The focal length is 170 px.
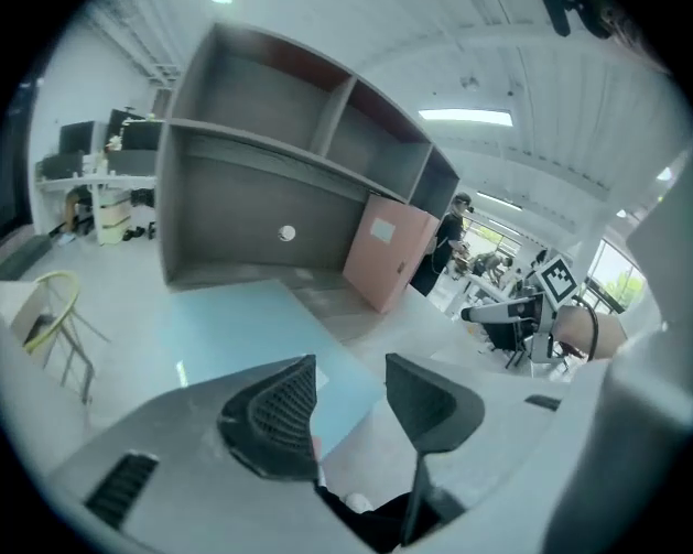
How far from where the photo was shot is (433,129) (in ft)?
7.60

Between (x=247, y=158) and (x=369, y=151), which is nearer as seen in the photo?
(x=247, y=158)

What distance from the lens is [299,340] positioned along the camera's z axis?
25.7 cm

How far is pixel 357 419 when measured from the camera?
0.18 metres

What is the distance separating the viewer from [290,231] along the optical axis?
496mm

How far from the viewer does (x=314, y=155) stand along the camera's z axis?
0.29 metres

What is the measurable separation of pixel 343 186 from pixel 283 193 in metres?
0.18

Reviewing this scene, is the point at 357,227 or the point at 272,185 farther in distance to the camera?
the point at 357,227

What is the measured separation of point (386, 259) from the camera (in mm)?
474

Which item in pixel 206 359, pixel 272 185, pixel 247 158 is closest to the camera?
pixel 206 359

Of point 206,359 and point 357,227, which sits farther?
point 357,227

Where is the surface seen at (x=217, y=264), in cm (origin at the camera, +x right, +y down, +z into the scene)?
(-37.7, -3.4, 41.7)

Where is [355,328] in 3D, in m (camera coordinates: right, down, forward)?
(0.023, 0.134, 0.419)

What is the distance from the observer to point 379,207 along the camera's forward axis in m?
0.48

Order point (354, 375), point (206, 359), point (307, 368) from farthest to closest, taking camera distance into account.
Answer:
point (354, 375), point (206, 359), point (307, 368)

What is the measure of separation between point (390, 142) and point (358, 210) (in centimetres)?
27.2

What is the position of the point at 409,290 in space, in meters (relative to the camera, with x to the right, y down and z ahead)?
(0.298, 0.064, 0.759)

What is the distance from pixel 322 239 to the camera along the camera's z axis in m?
0.57

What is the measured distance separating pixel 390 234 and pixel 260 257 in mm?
404

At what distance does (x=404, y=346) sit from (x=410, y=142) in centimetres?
65.2

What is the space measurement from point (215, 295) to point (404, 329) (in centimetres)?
49.3

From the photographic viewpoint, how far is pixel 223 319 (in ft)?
0.74

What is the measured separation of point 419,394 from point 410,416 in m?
0.02
